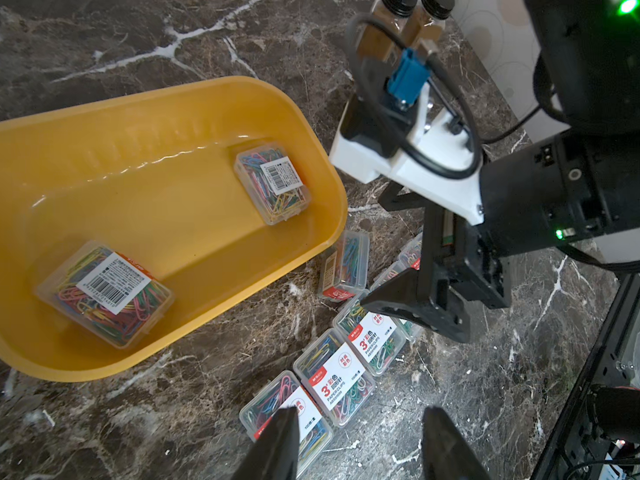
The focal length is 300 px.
**Question:** Which side of the fingers is the storage box at (179,229) on, and how far over?
**Answer:** 16 cm left.

**Question:** Along the approach vector, what's the offset from the TCP to the storage box at (179,229)?
**Answer:** 18 cm.

